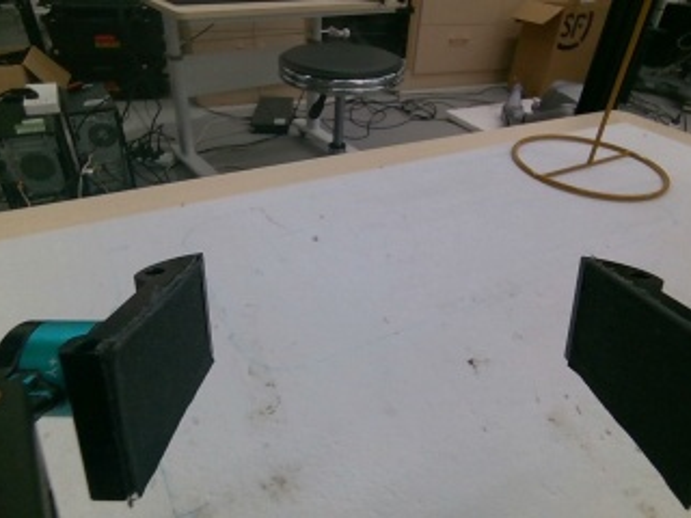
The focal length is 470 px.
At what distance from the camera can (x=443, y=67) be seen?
2884mm

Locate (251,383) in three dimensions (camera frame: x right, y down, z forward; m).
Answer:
(-0.051, 0.067, 0.253)

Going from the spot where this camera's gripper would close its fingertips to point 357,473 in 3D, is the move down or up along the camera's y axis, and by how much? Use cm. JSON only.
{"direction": "down", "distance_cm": 9.1}

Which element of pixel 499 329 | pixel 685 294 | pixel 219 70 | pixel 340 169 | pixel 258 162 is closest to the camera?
pixel 499 329

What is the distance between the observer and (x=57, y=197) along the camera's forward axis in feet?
4.361

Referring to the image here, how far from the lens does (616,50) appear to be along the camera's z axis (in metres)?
1.264

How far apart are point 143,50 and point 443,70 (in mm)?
1721

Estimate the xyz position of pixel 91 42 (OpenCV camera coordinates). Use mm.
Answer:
(-1260, -1078, 2304)

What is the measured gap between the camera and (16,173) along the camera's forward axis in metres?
1.249

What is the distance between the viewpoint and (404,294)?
0.320 metres

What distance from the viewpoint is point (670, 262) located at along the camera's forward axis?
0.368m

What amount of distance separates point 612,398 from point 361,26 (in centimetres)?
289.6

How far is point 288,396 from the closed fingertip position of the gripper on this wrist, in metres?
0.153

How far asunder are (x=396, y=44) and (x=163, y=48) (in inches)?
51.64

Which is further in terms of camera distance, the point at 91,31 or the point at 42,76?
the point at 91,31

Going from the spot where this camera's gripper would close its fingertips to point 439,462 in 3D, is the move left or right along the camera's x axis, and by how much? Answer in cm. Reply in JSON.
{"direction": "right", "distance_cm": 3.5}

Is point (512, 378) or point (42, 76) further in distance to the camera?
point (42, 76)

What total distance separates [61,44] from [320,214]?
2526 millimetres

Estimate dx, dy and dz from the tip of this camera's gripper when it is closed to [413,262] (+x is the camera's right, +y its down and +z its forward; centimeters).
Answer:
(4.2, -0.5, 23.8)

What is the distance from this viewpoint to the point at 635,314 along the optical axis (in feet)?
0.266

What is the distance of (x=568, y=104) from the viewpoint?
2.153 meters

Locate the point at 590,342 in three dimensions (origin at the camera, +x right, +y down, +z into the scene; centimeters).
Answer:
(5.0, 1.7, 9.6)

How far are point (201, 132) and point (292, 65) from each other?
123.9cm

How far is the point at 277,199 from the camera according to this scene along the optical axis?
418mm

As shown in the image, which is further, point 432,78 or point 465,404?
point 432,78

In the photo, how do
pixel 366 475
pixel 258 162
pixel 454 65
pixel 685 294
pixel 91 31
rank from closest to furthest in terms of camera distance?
1. pixel 366 475
2. pixel 685 294
3. pixel 258 162
4. pixel 91 31
5. pixel 454 65

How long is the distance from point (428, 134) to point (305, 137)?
61.2 centimetres
